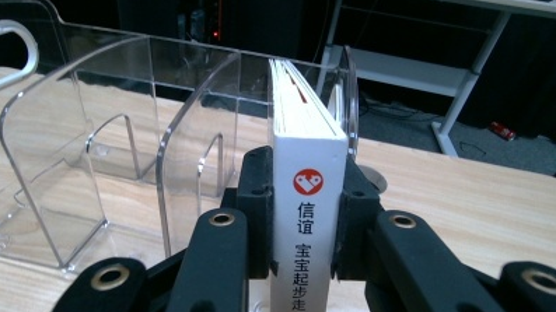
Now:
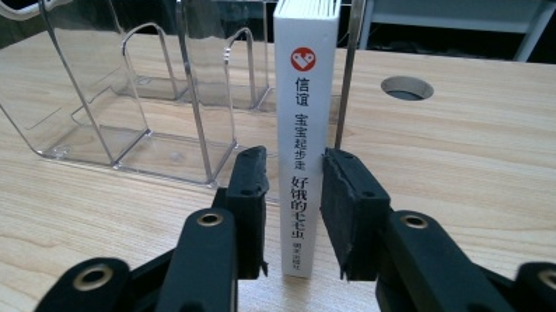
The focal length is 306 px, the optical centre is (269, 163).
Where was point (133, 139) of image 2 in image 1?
[88, 232]
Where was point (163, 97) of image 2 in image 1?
[123, 175]
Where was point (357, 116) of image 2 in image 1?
hidden
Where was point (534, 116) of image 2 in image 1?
[469, 219]
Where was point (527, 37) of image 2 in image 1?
[455, 100]
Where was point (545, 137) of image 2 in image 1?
[479, 243]
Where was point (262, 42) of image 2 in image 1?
[232, 134]
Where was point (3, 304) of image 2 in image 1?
out of view
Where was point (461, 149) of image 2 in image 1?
hidden
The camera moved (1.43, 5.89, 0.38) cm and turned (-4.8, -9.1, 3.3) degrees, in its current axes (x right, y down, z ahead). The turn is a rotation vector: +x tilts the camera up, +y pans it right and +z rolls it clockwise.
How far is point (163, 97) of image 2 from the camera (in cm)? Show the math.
Match in image 1: (123, 175)
Lens distortion: small
Corrected for the turn = (123, 175) rotated by (4.8, 9.1, -3.3) degrees = (179, 156)
Shift in y = 156 - 97 = 59 px
Pixels from centre = 156 - 163 = -7 px
Depth = (focal length * move down - pixels from centre * move ahead) / shift = (306 * 5.89 - (-7) * 0.38) / 59 = (1802.34 - (-2.66)) / 59 = 1805 / 59 = 30.6 cm
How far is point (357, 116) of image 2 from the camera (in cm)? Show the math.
Match in image 1: hidden, so can't triangulate
Depth by eye ~ 27.1 cm
